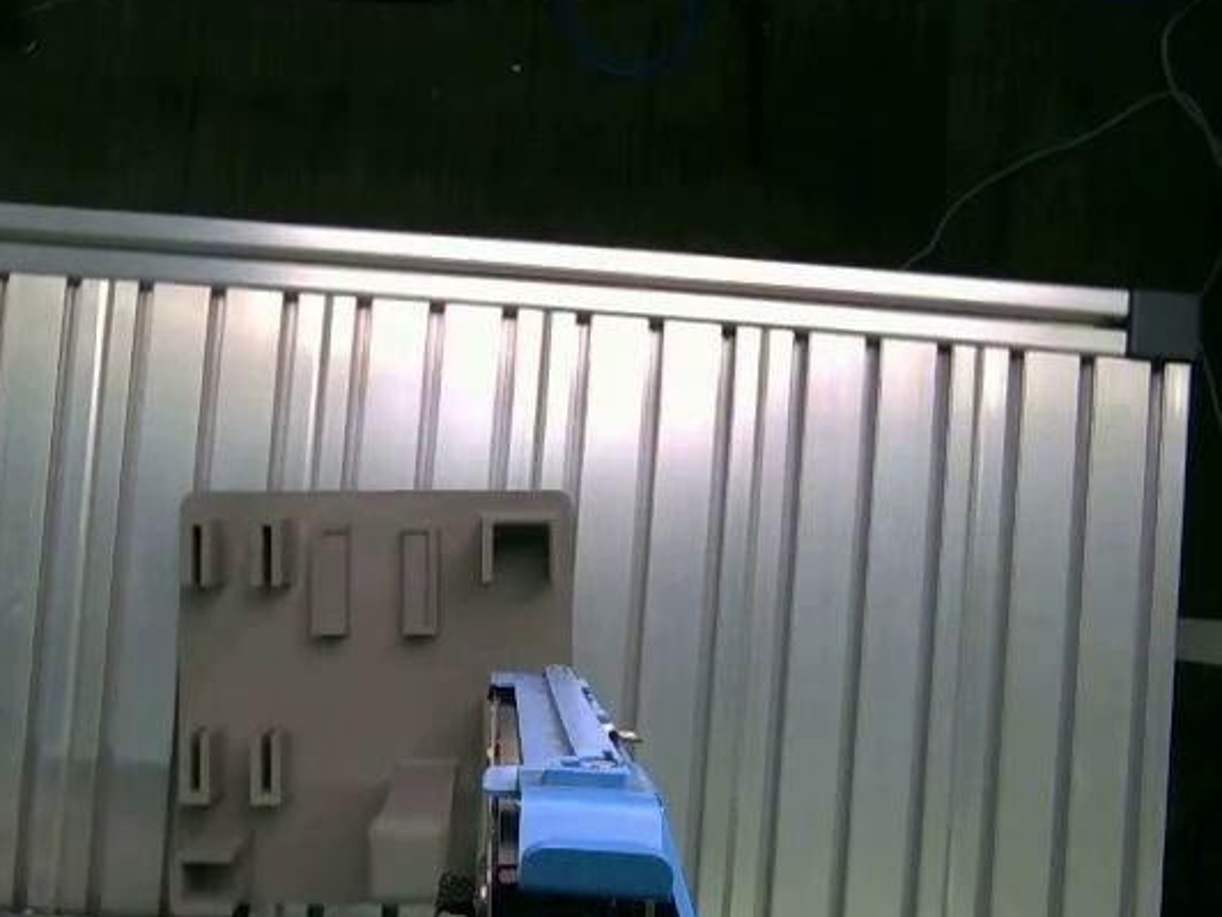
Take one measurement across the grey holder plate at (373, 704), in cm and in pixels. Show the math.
True size ≈ 21.5 cm
Opposite edges: (364, 901), (372, 492)
Size in pixels = sqrt((372 - 364)^2 + (901 - 492)^2) = 409 px
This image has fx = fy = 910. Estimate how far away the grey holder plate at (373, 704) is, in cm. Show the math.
Depth = focal length * true size / size in pixels = 910 * 21.5 / 409 = 47.8 cm
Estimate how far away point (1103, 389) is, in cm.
49.4
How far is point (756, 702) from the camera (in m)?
0.488
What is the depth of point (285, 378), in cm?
48.9
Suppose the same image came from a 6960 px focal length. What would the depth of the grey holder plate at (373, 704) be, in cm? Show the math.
Depth = focal length * true size / size in pixels = 6960 * 21.5 / 409 = 365.9 cm
